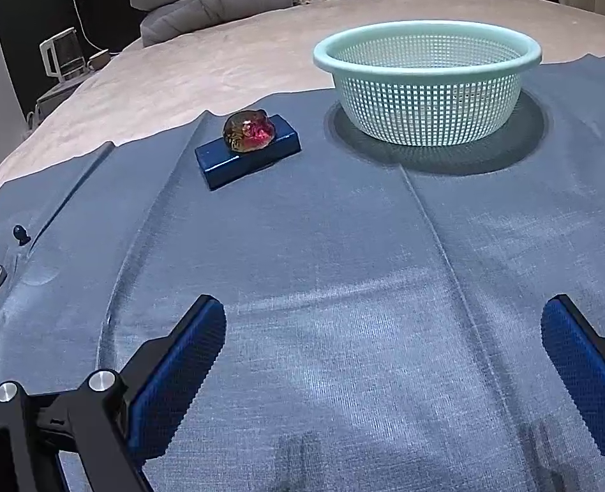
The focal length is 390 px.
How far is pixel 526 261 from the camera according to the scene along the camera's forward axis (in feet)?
0.647

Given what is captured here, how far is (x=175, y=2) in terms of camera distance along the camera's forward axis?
118.8 cm

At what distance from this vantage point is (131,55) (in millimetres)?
1150

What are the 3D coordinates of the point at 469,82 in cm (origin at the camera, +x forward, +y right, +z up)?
(23.4, 11.2, 11.1)

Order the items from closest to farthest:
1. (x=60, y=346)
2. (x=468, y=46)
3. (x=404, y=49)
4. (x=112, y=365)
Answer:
(x=112, y=365)
(x=60, y=346)
(x=468, y=46)
(x=404, y=49)

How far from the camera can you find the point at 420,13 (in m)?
0.750

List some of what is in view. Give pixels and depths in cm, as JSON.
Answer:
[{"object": "blue cloth", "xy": [415, 284], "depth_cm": 20.8}, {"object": "green basket", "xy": [425, 92], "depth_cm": 24.9}, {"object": "red shiny gem", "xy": [250, 131], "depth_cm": 32.4}]

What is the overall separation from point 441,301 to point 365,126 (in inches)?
7.22

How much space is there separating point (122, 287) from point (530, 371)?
9.63 inches

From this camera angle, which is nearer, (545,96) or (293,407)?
(293,407)

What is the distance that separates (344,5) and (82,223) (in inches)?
40.81

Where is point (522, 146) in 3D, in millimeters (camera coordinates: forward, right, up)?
(285, 183, 81)

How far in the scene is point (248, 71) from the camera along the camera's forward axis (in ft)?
1.901

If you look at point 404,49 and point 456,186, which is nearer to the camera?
point 456,186

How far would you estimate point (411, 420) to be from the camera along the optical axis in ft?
0.507

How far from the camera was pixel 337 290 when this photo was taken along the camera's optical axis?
0.217m

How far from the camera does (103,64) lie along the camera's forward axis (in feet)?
4.638

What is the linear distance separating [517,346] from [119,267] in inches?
10.42
